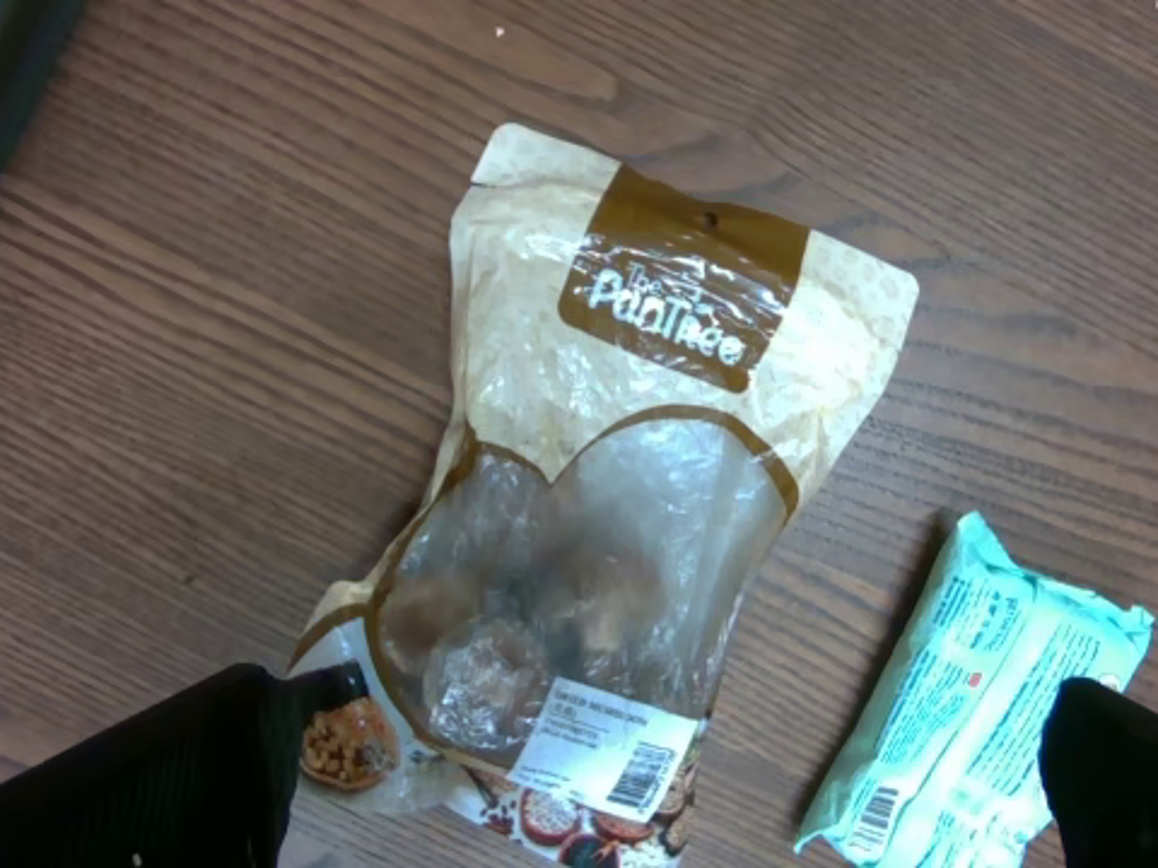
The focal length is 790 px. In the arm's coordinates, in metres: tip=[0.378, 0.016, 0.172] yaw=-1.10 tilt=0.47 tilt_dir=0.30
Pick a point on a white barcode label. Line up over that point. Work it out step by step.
White barcode label: at (604, 748)
Where the gripper would land: (618, 548)
Error right in the image: about -0.004 m
Error up in the image: about -0.059 m
Image right, in the arm's axes = (cos(yaw), sin(yaw)) = (cos(-1.10), sin(-1.10)) = (0.454, -0.891)
Image up, in the arm's axes = (-sin(yaw), cos(yaw)) = (0.891, 0.454)
Move = error right * image right + error up * image up = -0.004 * (0.454, -0.891) + (-0.059) * (0.891, 0.454) = (-0.054, -0.023) m
New position = tip + move = (0.378, 0.016) + (-0.054, -0.023) = (0.324, -0.007) m
Distance to move = sqrt((-0.054)^2 + (-0.023)^2) = 0.059 m
Lined up before the move (within 0.02 m)? 0.059 >= 0.02, so no
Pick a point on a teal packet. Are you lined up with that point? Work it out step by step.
Teal packet: at (932, 799)
Where the gripper would land: (618, 548)
Error right in the image: about 0.106 m
Error up in the image: about -0.085 m
Image right, in the arm's axes = (cos(yaw), sin(yaw)) = (cos(-1.10), sin(-1.10)) = (0.454, -0.891)
Image up, in the arm's axes = (-sin(yaw), cos(yaw)) = (0.891, 0.454)
Move = error right * image right + error up * image up = 0.106 * (0.454, -0.891) + (-0.085) * (0.891, 0.454) = (-0.028, -0.133) m
New position = tip + move = (0.378, 0.016) + (-0.028, -0.133) = (0.350, -0.117) m
Distance to move = sqrt((-0.028)^2 + (-0.133)^2) = 0.136 m
Lined up (within 0.02 m)? 0.136 >= 0.02, so no
